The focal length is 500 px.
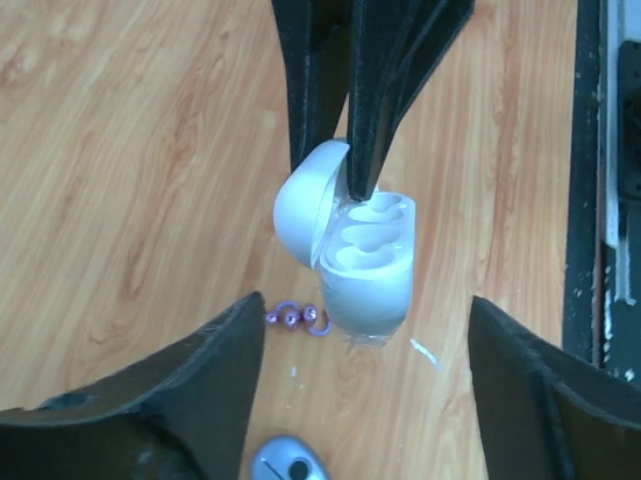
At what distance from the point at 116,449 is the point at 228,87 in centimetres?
48.6

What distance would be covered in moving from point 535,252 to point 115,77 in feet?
1.437

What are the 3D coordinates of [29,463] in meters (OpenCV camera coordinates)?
(-0.027, 0.021, 0.050)

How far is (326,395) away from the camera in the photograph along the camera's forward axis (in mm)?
392

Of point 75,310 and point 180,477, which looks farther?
point 75,310

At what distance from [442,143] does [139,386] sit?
441 millimetres

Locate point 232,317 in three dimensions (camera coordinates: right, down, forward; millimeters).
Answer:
(-21, 19, 123)

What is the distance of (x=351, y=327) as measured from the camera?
0.126 metres

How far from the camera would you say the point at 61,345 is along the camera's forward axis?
0.414 meters

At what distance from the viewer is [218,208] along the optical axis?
0.459 meters

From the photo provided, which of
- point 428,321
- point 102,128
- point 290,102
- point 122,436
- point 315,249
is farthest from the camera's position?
point 102,128

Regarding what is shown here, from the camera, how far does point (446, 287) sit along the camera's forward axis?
1.390 ft

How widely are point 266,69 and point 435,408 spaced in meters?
0.364

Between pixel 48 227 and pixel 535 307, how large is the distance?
42.5 cm

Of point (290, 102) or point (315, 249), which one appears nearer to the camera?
point (315, 249)

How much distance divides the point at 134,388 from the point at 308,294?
34.4cm

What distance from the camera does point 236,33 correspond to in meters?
0.540

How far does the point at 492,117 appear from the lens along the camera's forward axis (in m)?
0.492

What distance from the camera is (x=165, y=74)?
0.519 meters

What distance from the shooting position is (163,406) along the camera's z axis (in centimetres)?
7.8

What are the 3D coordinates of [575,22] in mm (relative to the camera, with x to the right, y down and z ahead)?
(289, -247, 544)

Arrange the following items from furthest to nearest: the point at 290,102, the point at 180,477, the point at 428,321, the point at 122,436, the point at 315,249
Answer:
the point at 428,321, the point at 290,102, the point at 315,249, the point at 180,477, the point at 122,436

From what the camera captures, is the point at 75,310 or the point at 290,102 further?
the point at 75,310
